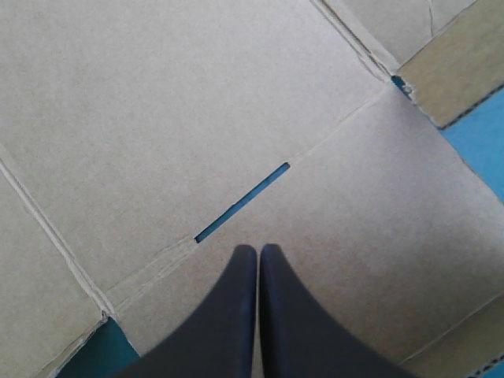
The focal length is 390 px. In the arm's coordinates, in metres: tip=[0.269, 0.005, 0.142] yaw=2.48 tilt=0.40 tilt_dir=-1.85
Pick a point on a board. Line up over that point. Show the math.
Board: at (157, 103)
Where the gripper would land: (274, 238)
Gap right in the picture ≈ -0.061 m
Gap up in the picture ≈ 0.065 m
Picture right, in the arm's axes = (cos(yaw), sin(yaw)) = (cos(2.48), sin(2.48)) = (-0.789, 0.614)
Picture up, in the arm's axes = (-sin(yaw), cos(yaw)) = (-0.614, -0.789)
Move = gap right · picture right + gap up · picture up = -0.061 · (-0.789, 0.614) + 0.065 · (-0.614, -0.789) = (0.008, -0.089) m
Target = tip + move = (0.269, 0.005) + (0.008, -0.089) = (0.277, -0.084) m
Distance to move = √(0.008² + (-0.089)²) = 0.089 m
Lined up to begin with (within 0.02 m)? 0.089 ≥ 0.02, so no
